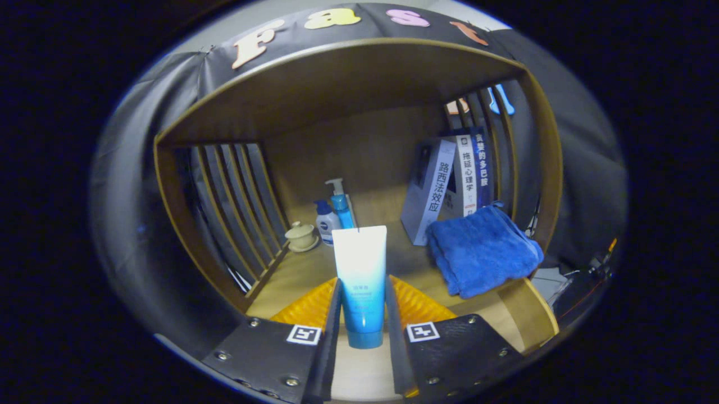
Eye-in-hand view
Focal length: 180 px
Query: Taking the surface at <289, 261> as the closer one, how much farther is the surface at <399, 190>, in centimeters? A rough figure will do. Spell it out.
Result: eight centimetres
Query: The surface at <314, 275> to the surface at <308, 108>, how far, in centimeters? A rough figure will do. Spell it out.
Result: thirty-nine centimetres
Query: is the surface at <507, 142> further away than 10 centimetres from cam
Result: yes
